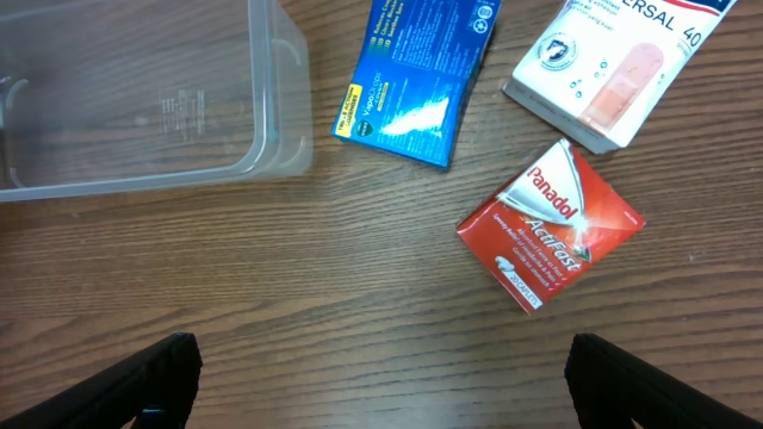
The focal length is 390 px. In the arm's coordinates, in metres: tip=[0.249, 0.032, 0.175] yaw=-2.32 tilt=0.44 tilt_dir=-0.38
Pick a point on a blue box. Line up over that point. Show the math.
Blue box: at (417, 84)
Going straight down, the gripper lands at: (422, 257)
Error right in the image ≈ -0.003 m
Error up in the image ≈ 0.115 m
Image right, in the arm's axes = (cos(yaw), sin(yaw)) = (cos(-2.32), sin(-2.32)) = (-0.681, -0.732)
Image up, in the arm's axes = (-sin(yaw), cos(yaw)) = (0.732, -0.681)
Move = error right × image right + error up × image up = -0.003 × (-0.681, -0.732) + 0.115 × (0.732, -0.681) = (0.086, -0.076) m
Target = tip + move = (0.249, 0.032) + (0.086, -0.076) = (0.335, -0.044) m
Length of the move = √(0.086² + (-0.076)²) = 0.115 m
Already lined up (within 0.02 m)? 0.115 ≥ 0.02, so no
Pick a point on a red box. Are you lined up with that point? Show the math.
Red box: at (551, 227)
Going straight down, the gripper lands at: (422, 257)
Error right in the image ≈ 0.079 m
Error up in the image ≈ 0.025 m
Image right, in the arm's axes = (cos(yaw), sin(yaw)) = (cos(-2.32), sin(-2.32)) = (-0.681, -0.732)
Image up, in the arm's axes = (-sin(yaw), cos(yaw)) = (0.732, -0.681)
Move = error right × image right + error up × image up = 0.079 × (-0.681, -0.732) + 0.025 × (0.732, -0.681) = (-0.035, -0.075) m
Target = tip + move = (0.249, 0.032) + (-0.035, -0.075) = (0.214, -0.043) m
Length of the move = √((-0.035)² + (-0.075)²) = 0.083 m
Lined up (within 0.02 m)? 0.083 ≥ 0.02, so no
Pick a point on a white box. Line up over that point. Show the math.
White box: at (620, 60)
Going straight down, the gripper lands at: (422, 257)
Error right in the image ≈ 0.113 m
Error up in the image ≈ 0.120 m
Image right, in the arm's axes = (cos(yaw), sin(yaw)) = (cos(-2.32), sin(-2.32)) = (-0.681, -0.732)
Image up, in the arm's axes = (-sin(yaw), cos(yaw)) = (0.732, -0.681)
Move = error right × image right + error up × image up = 0.113 × (-0.681, -0.732) + 0.120 × (0.732, -0.681) = (0.011, -0.164) m
Target = tip + move = (0.249, 0.032) + (0.011, -0.164) = (0.260, -0.132) m
Length of the move = √(0.011² + (-0.164)²) = 0.164 m
Already lined up (within 0.02 m)? 0.164 ≥ 0.02, so no
